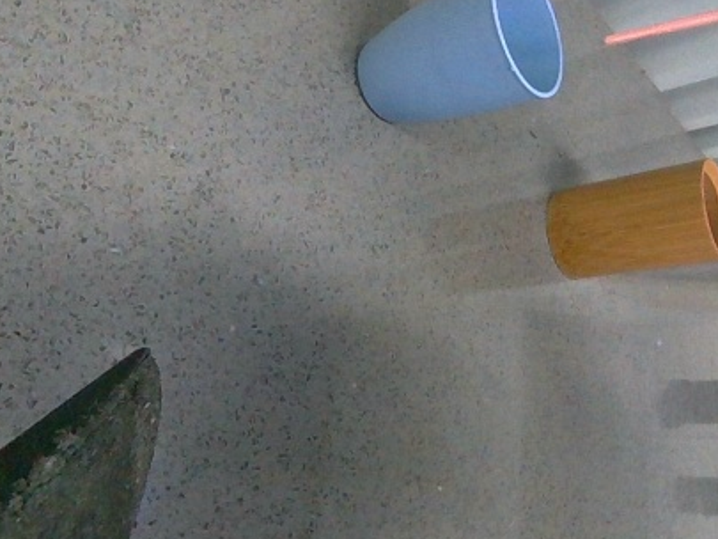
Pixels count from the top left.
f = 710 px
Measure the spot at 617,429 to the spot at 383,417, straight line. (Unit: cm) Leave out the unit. 33.3
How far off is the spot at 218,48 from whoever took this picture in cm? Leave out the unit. 34.2
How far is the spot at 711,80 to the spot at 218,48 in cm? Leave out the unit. 75.1
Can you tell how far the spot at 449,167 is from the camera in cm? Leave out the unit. 48.7
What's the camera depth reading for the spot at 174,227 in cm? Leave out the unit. 30.8
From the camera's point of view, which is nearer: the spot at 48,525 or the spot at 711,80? spot at 48,525
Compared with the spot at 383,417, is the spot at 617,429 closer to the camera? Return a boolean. false
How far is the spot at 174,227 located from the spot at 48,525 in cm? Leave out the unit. 24.4
